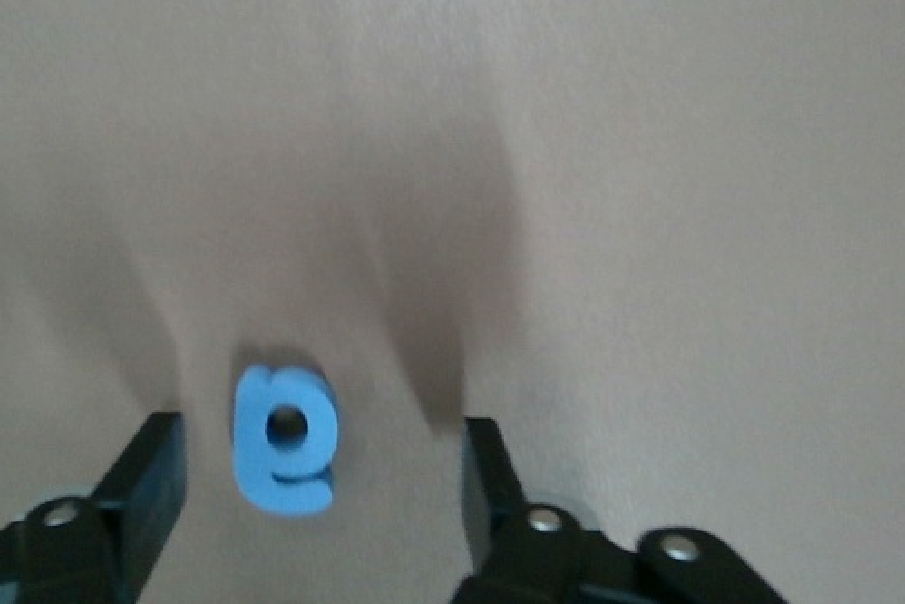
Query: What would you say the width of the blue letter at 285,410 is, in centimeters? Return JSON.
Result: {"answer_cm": 2.4}
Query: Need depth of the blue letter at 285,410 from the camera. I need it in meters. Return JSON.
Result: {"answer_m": 0.166}
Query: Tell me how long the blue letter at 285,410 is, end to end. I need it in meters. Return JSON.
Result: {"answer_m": 0.034}
